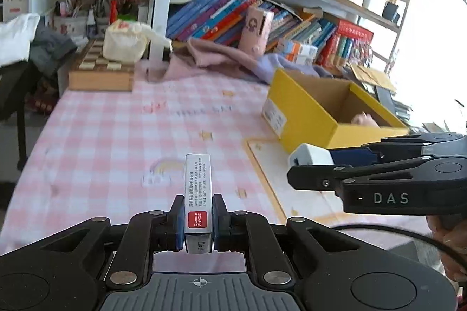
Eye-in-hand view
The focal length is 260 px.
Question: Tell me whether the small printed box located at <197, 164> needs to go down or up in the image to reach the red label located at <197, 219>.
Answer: down

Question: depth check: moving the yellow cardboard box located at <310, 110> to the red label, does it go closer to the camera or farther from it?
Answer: closer

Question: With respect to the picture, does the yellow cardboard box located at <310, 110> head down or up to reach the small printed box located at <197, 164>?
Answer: down

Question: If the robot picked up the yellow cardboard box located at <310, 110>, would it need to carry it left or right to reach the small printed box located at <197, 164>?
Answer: left

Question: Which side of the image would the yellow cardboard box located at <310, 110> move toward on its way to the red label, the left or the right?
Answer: left

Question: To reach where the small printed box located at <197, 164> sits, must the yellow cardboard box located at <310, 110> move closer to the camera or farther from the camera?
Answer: closer

